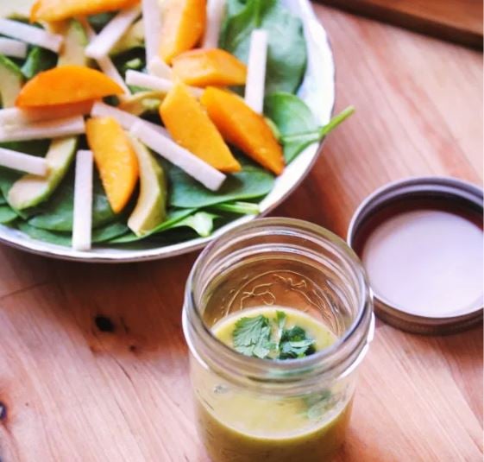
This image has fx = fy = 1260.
camera depth of the jicama stick seen at (83, 201):
0.66 m
the metal jar lid distance to camera:
0.69 m
the metal jar lid grip opening:
0.08 m
